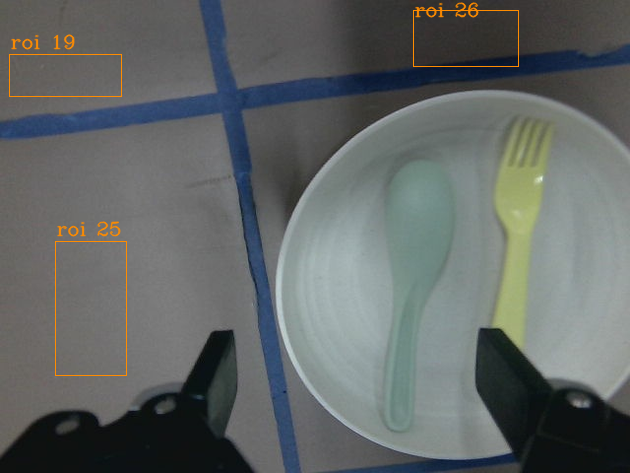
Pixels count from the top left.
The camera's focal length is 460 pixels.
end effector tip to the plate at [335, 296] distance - 96 millimetres
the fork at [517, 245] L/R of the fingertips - right
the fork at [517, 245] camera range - 238 millimetres
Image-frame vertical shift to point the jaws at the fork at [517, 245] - up
